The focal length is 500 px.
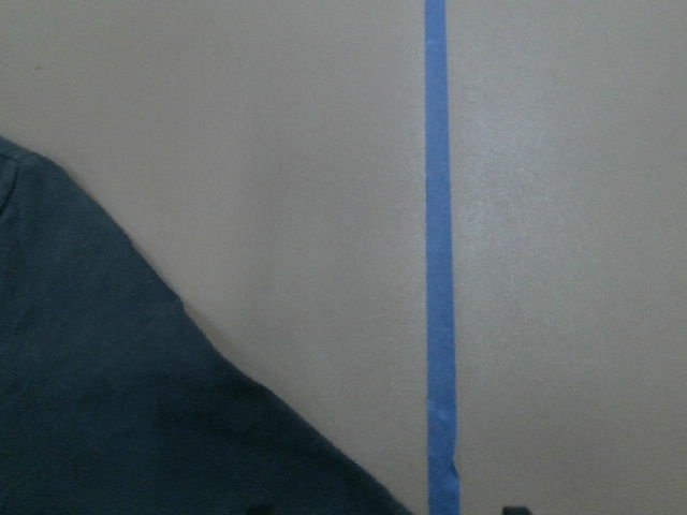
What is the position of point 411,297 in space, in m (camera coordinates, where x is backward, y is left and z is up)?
(-0.189, -0.025, -0.016)

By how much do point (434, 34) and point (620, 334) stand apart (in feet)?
0.519

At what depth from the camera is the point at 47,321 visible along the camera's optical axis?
206 millimetres

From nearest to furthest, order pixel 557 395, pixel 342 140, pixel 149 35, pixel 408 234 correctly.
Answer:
pixel 557 395 → pixel 408 234 → pixel 342 140 → pixel 149 35

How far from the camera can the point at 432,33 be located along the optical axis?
9.40 inches

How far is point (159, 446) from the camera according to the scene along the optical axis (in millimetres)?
180

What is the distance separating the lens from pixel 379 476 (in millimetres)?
166

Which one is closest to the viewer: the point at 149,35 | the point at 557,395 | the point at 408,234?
the point at 557,395

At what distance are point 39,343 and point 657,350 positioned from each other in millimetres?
234

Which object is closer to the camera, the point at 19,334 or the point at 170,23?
the point at 19,334

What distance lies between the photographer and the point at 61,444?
0.609ft

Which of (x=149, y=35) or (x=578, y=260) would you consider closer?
(x=578, y=260)

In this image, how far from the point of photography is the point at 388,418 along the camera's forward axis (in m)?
0.173

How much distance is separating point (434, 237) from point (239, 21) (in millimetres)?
161

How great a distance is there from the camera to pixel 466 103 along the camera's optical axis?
0.220m

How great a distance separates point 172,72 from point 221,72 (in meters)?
0.027

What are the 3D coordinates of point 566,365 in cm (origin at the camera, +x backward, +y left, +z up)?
(-17.1, -7.6, -3.8)

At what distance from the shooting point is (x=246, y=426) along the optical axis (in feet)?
0.586

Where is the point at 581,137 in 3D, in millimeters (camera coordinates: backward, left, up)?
(-205, -97, 49)

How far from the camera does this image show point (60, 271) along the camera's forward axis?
0.215 meters

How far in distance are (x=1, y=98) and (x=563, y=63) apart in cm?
28.6

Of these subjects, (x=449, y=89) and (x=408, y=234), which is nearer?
(x=408, y=234)

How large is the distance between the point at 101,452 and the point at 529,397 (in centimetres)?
15.5
